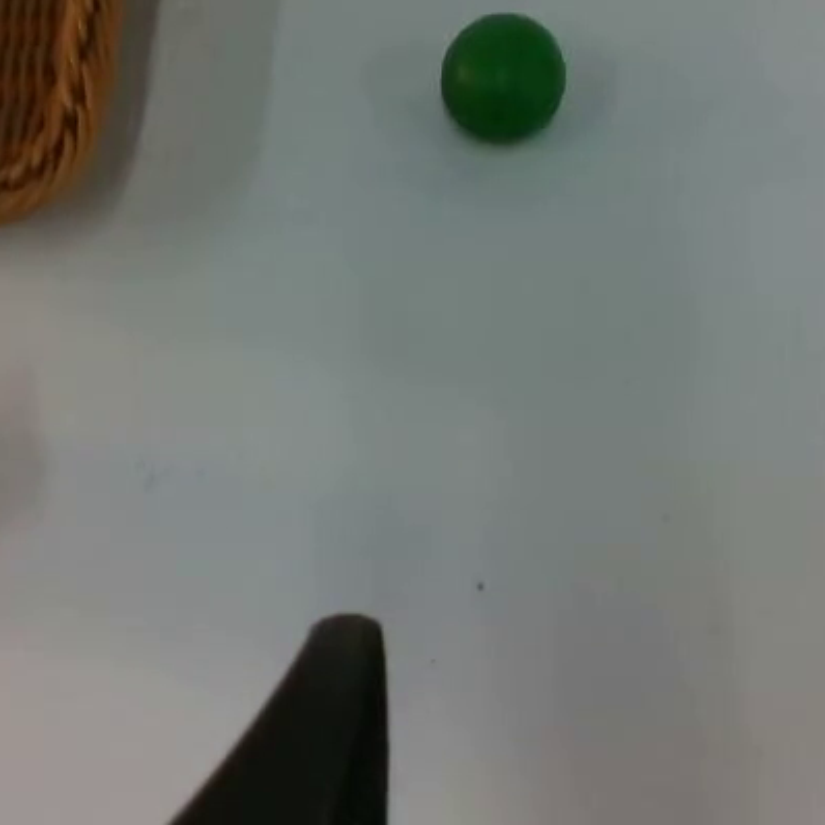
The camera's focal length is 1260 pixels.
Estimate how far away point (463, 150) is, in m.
0.464
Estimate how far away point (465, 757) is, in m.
0.379
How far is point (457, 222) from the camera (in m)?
0.452
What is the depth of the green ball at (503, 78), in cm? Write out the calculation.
Physical size ≈ 4.3 cm
Endpoints: (503, 15), (503, 141)
Size in pixels = 141 - 15 = 126 px
Depth = focal length × physical size / size in pixels = 1260 × 4.3 / 126 = 43.0 cm
